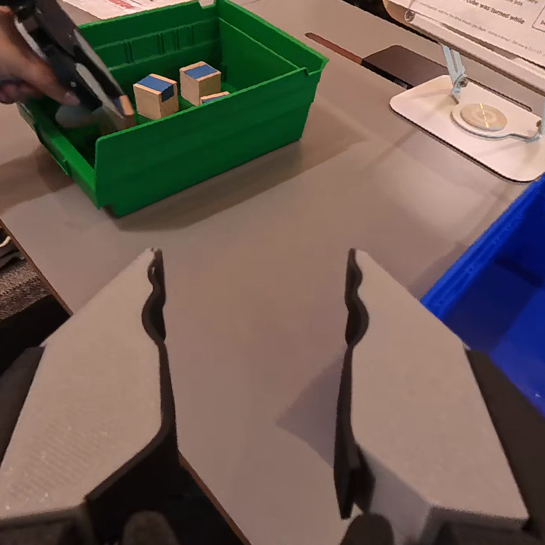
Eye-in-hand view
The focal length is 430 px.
Is the camera more than 0.4 metres away from the white stand at (488, 123)?
(A) Yes
(B) No
(A)

At what distance from the camera does the green bin at (204, 151) appear?
(A) 0.463 metres
(B) 0.686 metres
(C) 1.016 metres
(D) 0.312 metres
(A)

What's the camera's distance to the spot at (521, 346)?
(A) 0.179 metres
(B) 0.394 metres
(B)

Find the distance between the spot at (462, 419) and the camera.
(A) 0.039 metres
(B) 0.076 metres
(B)

